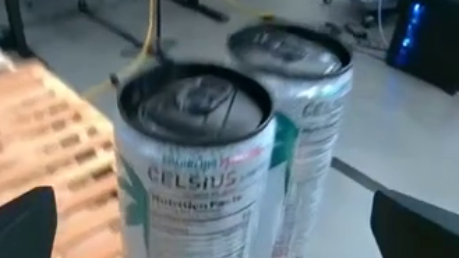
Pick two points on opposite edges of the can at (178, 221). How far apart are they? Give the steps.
True size ~ 4.9 cm
Opposite edges: (122, 221), (256, 221)
Apparent size = 256 - 122 = 134 px
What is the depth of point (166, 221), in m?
0.152
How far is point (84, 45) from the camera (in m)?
2.868
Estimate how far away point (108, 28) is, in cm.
308.7
